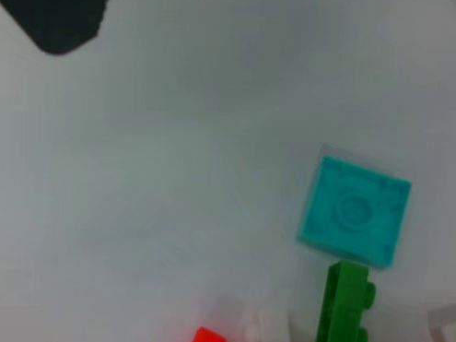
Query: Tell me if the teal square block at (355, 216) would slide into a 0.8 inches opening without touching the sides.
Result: Nope
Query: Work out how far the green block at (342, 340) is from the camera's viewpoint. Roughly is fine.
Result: 18 centimeters
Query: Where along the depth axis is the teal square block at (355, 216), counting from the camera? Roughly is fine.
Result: 20 centimeters
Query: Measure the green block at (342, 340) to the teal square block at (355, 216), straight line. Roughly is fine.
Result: 4 centimeters
